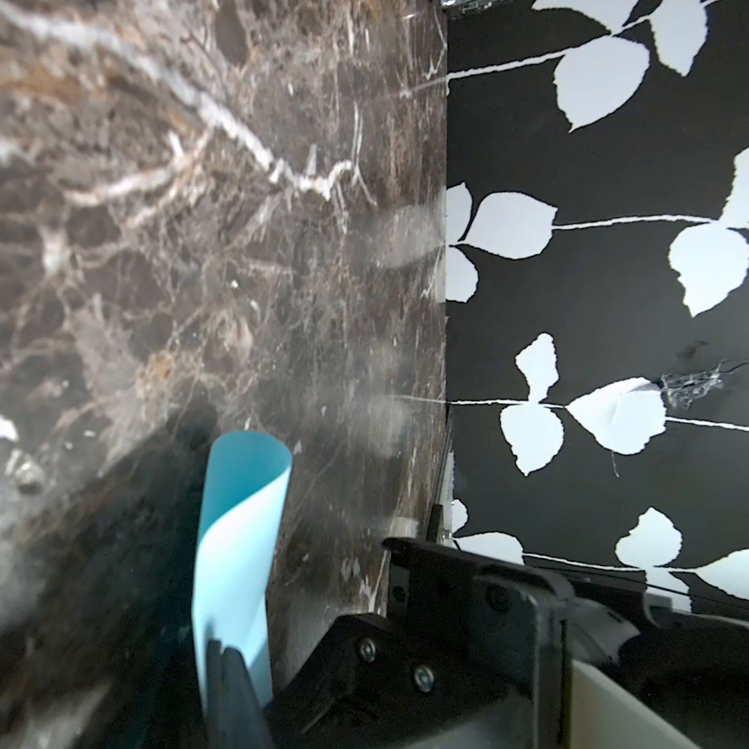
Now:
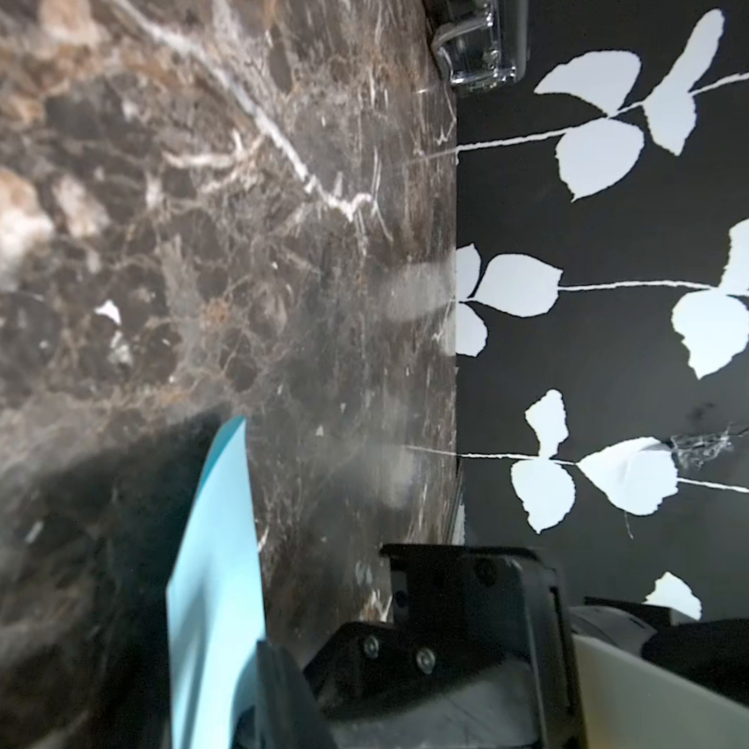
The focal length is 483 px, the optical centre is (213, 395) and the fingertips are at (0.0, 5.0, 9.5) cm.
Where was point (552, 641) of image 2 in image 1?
[554, 673]
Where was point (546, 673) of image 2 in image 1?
[544, 706]
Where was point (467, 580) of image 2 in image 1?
[476, 603]
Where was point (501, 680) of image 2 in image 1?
[501, 716]
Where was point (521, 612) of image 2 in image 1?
[530, 649]
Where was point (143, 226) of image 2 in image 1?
[43, 300]
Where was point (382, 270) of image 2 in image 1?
[366, 243]
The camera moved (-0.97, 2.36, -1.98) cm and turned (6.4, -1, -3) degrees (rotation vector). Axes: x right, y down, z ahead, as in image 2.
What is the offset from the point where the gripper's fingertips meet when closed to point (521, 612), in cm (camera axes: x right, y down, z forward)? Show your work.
Same point in image 1: (530, 649)
Lens distortion: small
Corrected for the turn = (530, 649) rotated by (-6.4, 1, 3) degrees = (549, 745)
Parallax in y = 745 - 612 = 133 px
Pixels from centre = 745 - 395 = 350 px
Depth = (focal length * move down - pixels from centre * move ahead) / parallax = (483 * 2.36 - 350 * (-1.98)) / 133 = (1139.88 - (-693)) / 133 = 1832.88 / 133 = 13.8 cm
Right of the camera ≈ 8.8 cm
Down from the camera ≈ 5.8 cm
From the fingertips = (right, down, depth) - fingertips = (8.8, 5.8, 13.8) - (0.0, 5.0, 9.5) = (8.8, 0.8, 4.3) cm
Is that point where the fingertips would close? no
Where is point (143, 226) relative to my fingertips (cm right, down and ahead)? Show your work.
Same point in image 1: (43, 300)
Lens distortion: small
Corrected for the turn = (43, 300) rotated by (-6.4, 1, 3) degrees = (59, 347)
Parallax in y = 347 - 226 = 121 px
Pixels from centre = 347 - 395 = -48 px
Depth = (focal length * move down - pixels from centre * move ahead) / parallax = (483 * 2.36 - (-48) * (-1.98)) / 121 = (1139.88 - 95.04) / 121 = 1044.84 / 121 = 8.6 cm
Right of the camera ≈ -1.2 cm
Down from the camera ≈ -2.8 cm
From the fingertips = (right, down, depth) - fingertips = (-1.2, -2.8, 8.6) - (0.0, 5.0, 9.5) = (-1.2, -7.8, -0.9) cm
Is that point where the fingertips would close? no
